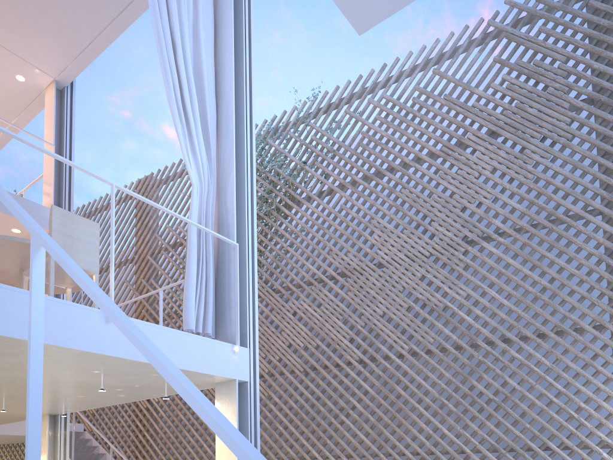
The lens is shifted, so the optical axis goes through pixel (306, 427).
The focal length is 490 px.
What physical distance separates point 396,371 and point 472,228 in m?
1.16

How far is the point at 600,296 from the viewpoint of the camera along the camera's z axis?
3.21 meters

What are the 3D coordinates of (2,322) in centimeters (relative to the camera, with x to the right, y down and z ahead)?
(-95, -33, 153)

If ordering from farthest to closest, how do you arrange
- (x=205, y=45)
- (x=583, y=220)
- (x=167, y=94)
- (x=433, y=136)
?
(x=583, y=220)
(x=433, y=136)
(x=205, y=45)
(x=167, y=94)

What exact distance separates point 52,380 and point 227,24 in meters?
2.01

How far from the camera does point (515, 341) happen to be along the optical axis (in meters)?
3.40

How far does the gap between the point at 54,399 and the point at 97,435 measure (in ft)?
9.77

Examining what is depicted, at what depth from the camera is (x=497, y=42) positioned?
144 inches

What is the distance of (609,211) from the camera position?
10.4 ft

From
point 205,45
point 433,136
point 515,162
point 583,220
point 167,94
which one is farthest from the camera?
point 583,220

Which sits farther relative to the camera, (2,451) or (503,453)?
(2,451)

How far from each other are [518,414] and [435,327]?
3.90 ft

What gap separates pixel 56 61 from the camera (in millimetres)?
3514

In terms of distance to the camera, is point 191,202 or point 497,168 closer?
point 191,202

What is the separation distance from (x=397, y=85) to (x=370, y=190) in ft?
2.92

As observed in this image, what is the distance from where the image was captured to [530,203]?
136 inches

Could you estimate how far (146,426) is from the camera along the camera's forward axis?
523 cm

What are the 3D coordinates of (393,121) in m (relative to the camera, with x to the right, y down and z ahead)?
(0.72, -2.52, 4.05)

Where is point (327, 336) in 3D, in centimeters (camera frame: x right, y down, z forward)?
(17, -77, 417)

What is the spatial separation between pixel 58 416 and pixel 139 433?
5.79 feet

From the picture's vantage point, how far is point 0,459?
6.64 meters

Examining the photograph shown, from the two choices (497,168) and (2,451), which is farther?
(2,451)

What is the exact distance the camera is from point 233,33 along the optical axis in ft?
8.21
